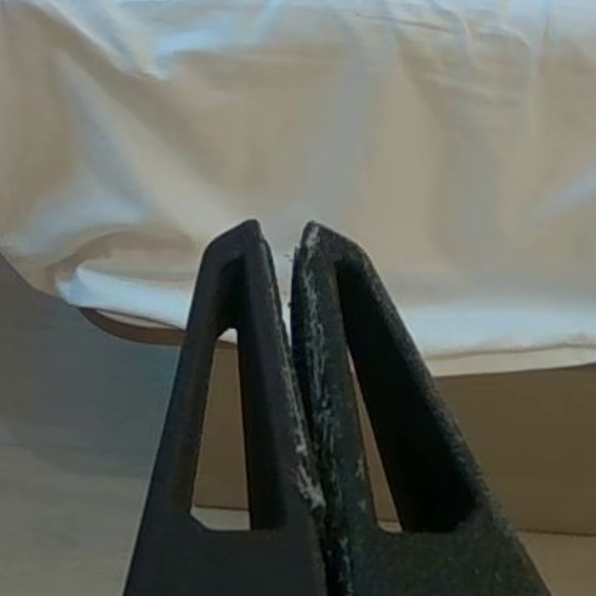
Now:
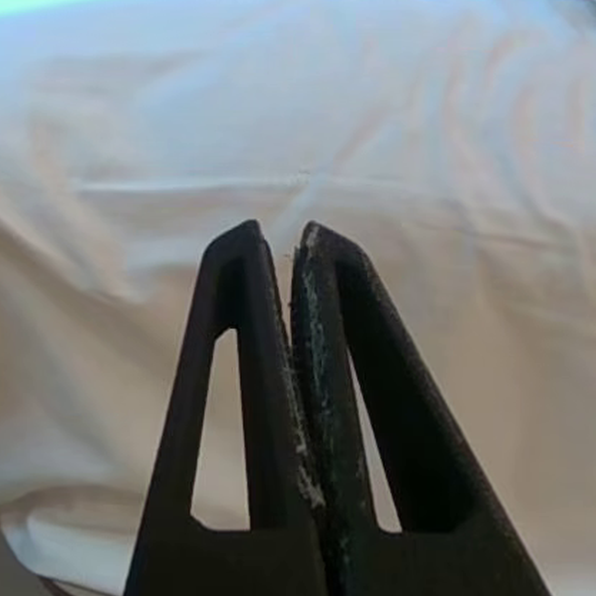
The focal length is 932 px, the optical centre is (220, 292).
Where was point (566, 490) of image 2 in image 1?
[465, 220]
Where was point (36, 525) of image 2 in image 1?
[83, 273]
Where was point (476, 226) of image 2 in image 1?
[394, 15]
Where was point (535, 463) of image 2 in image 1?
[442, 198]
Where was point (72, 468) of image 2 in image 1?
[112, 217]
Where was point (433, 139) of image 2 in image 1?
out of view
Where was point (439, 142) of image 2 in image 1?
out of view
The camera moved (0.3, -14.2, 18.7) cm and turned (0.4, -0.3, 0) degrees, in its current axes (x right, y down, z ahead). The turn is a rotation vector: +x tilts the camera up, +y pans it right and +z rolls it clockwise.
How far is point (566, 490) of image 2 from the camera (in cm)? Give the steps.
In image 1: (465, 220)
Lens distortion: small
With the camera's turn undone = (465, 220) rotated by (-0.4, 0.3, 0) degrees = (470, 226)
Parallax in y = 226 − 490 = -264 px
Pixels from centre = 226 − 292 = -66 px
Depth = (focal length × move down − pixels from centre × move ahead) / parallax = (932 × (-14.2) − (-66) × 18.7) / (-264) = (-13234.4 − (-1234.2)) / (-264) = -12000.2 / (-264) = 45.5 cm
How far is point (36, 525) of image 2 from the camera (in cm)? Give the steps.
In image 1: (83, 273)
Lens distortion: small
With the camera's turn undone = (83, 273) rotated by (-0.4, 0.3, 0) degrees = (88, 280)
Parallax in y = 280 − 525 = -245 px
Pixels from centre = 280 − 292 = -12 px
Depth = (focal length × move down − pixels from centre × move ahead) / parallax = (932 × (-14.2) − (-12) × 18.7) / (-245) = (-13234.4 − (-224.4)) / (-245) = -13010 / (-245) = 53.1 cm
